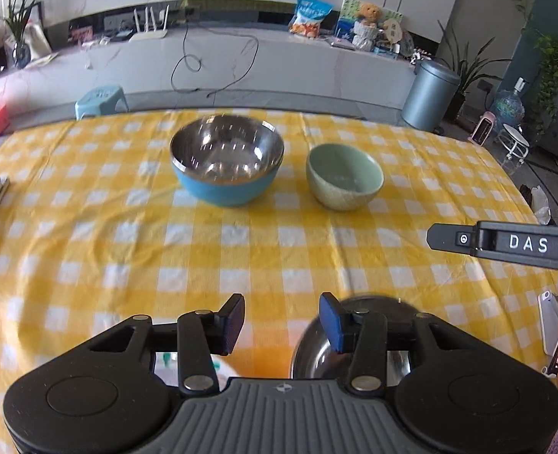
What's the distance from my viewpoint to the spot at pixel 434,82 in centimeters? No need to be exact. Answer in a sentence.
From the viewpoint of this photo, the spot at pixel 434,82 is 122 centimeters away.
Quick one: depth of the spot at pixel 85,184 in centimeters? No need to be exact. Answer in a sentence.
The range from the camera to the spot at pixel 85,184 is 33 centimeters.
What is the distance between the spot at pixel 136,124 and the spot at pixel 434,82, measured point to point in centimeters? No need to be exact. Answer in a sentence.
The 3D distance between the spot at pixel 136,124 and the spot at pixel 434,82 comes to 146 centimeters.
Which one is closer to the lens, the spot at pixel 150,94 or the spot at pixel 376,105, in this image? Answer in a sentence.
Checking the spot at pixel 150,94 against the spot at pixel 376,105, the one with less depth is the spot at pixel 150,94.
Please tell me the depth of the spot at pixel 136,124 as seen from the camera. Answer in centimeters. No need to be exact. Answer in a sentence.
In this image, the depth of the spot at pixel 136,124 is roughly 43 centimeters.
